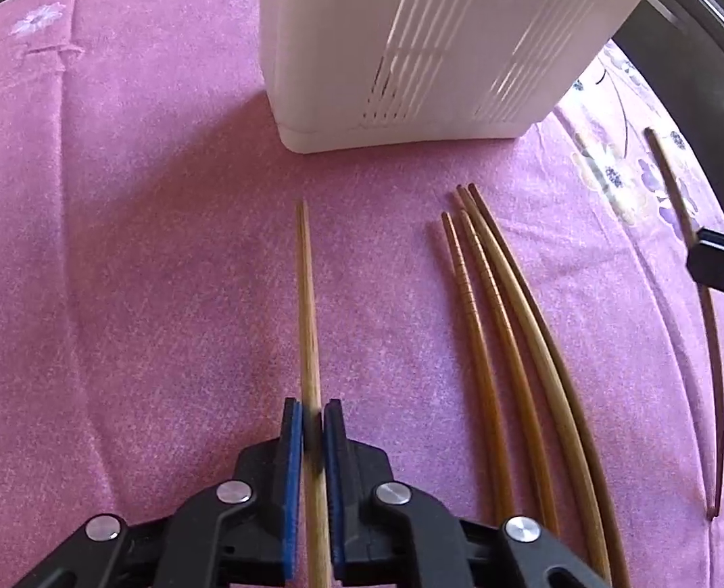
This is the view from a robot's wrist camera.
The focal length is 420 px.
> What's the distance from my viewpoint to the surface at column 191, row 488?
11.7 cm
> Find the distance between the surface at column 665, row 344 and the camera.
18.4 cm
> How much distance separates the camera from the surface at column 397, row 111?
15.4 cm
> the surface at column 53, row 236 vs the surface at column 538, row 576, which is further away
the surface at column 53, row 236
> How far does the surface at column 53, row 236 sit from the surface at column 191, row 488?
11.2 cm
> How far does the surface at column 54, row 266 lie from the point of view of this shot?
12.8 cm
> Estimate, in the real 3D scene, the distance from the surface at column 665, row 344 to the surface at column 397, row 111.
18.4 cm
